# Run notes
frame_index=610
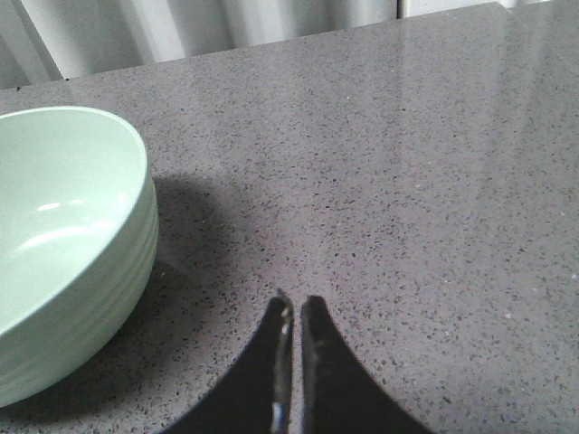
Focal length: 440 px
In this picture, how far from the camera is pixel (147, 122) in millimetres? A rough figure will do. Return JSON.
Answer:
{"result_mm": 455}
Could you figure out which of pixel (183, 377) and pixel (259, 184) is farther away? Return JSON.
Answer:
{"result": "pixel (259, 184)"}
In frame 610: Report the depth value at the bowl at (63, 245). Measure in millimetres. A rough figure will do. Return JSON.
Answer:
{"result_mm": 319}
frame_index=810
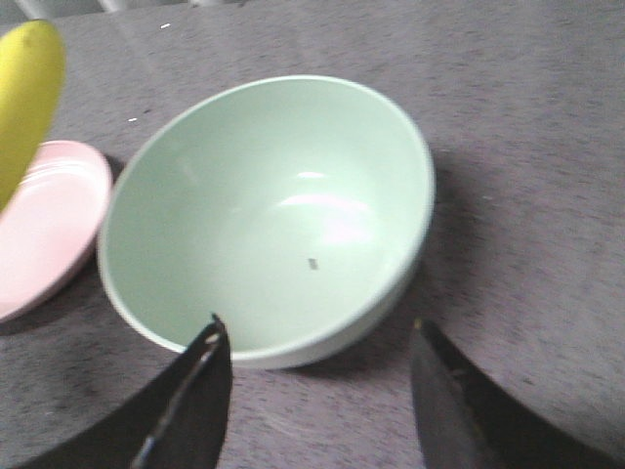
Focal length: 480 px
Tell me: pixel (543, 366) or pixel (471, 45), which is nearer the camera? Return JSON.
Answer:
{"result": "pixel (543, 366)"}
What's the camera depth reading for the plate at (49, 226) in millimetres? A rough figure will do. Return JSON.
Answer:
{"result_mm": 435}
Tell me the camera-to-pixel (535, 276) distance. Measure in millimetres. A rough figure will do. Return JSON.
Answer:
{"result_mm": 302}
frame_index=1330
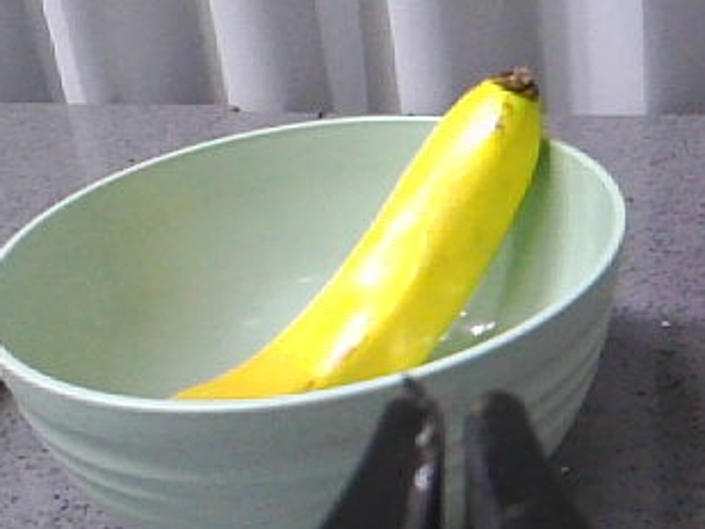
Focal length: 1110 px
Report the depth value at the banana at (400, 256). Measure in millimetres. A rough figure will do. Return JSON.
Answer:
{"result_mm": 376}
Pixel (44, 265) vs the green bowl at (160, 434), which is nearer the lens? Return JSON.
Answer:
{"result": "green bowl at (160, 434)"}
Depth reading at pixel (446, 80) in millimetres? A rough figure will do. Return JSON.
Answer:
{"result_mm": 712}
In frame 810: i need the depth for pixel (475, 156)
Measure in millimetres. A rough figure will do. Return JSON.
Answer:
{"result_mm": 366}
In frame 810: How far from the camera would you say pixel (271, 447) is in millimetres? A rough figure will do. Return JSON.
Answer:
{"result_mm": 280}
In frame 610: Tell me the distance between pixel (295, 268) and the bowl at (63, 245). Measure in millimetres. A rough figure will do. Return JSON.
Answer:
{"result_mm": 168}
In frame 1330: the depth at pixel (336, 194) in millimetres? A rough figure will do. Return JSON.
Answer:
{"result_mm": 435}
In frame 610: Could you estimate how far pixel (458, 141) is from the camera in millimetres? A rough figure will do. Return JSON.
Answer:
{"result_mm": 358}
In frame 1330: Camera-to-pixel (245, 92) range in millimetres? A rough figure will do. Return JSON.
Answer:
{"result_mm": 783}
